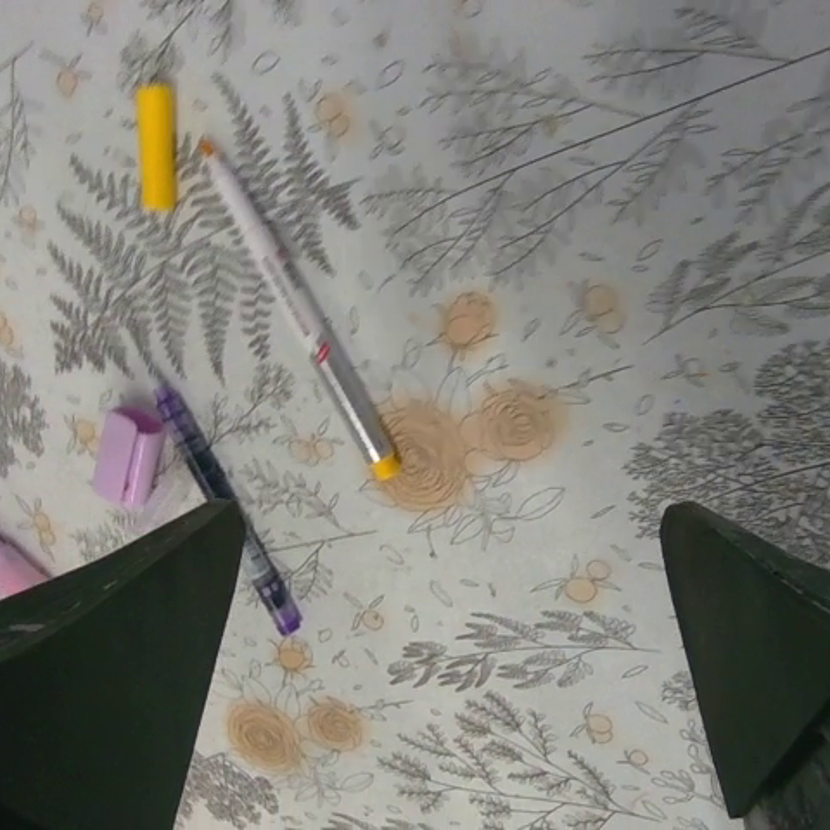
**Seen from the camera, does reaching the pen seen at (343,381) from its right put the hand between the yellow cap seen at (154,95) and the pen seen at (343,381)?**
No.

**Once the image is turned upside down by a half-turn rotation, is the pen seen at (343,381) on the right or left of the yellow cap seen at (154,95)?**
Left.

